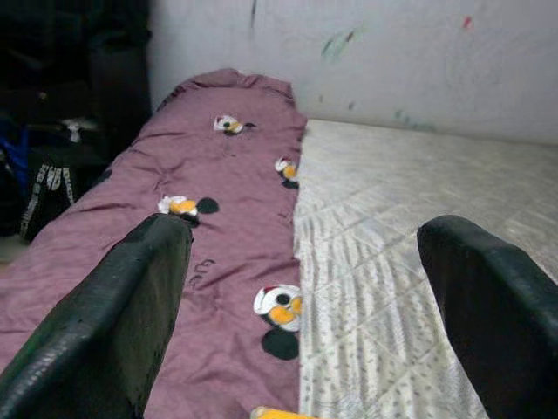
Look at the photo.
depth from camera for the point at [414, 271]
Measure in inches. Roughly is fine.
25
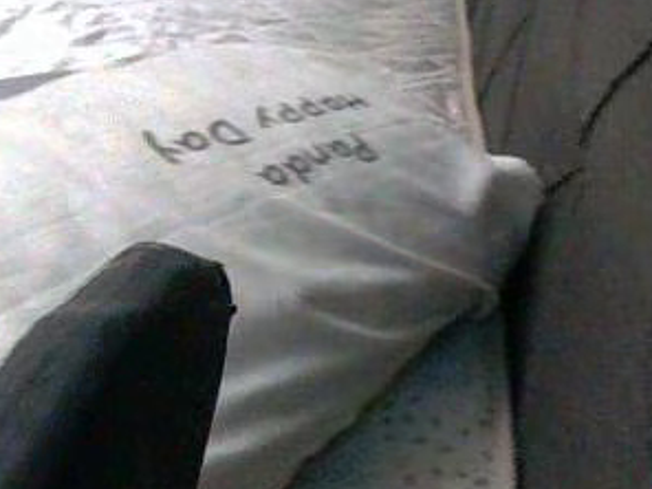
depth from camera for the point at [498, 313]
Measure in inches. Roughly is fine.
25
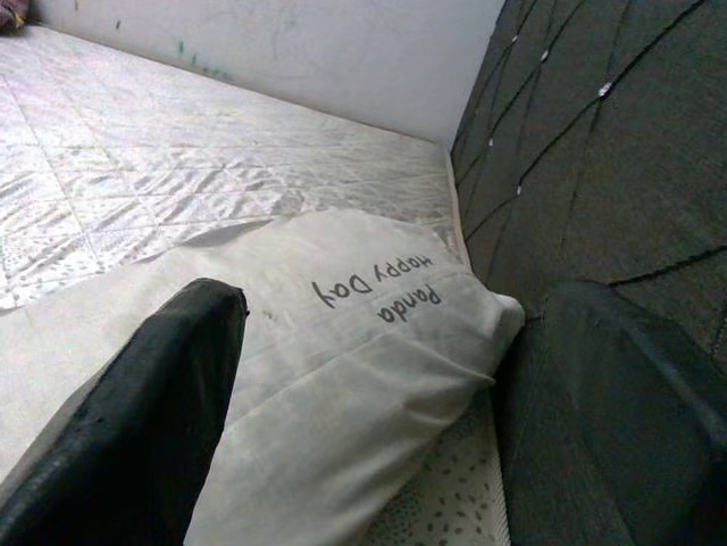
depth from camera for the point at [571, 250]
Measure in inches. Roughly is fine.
18
